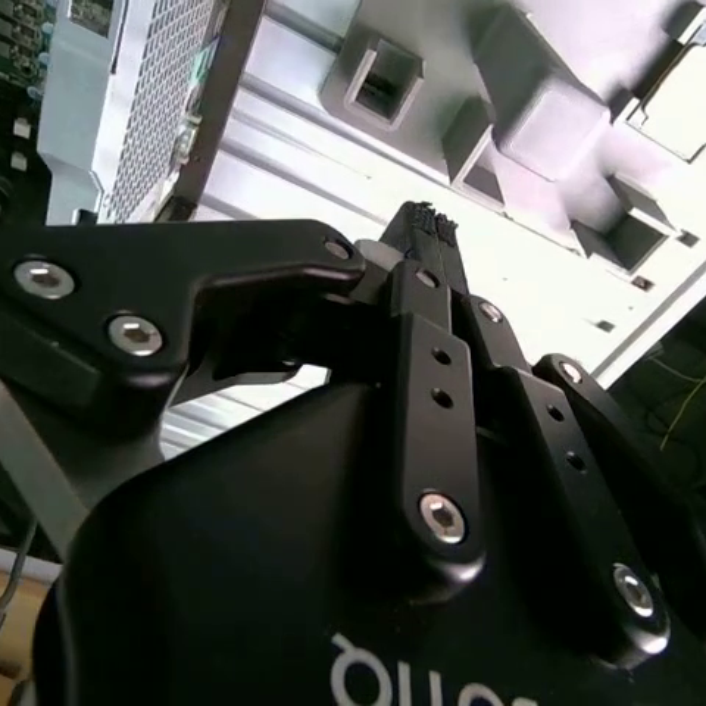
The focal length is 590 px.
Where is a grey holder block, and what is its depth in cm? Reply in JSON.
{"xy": [550, 121], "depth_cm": 18.7}
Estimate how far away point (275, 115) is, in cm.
32.9
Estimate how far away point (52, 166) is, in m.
0.18
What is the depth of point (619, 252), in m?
0.35
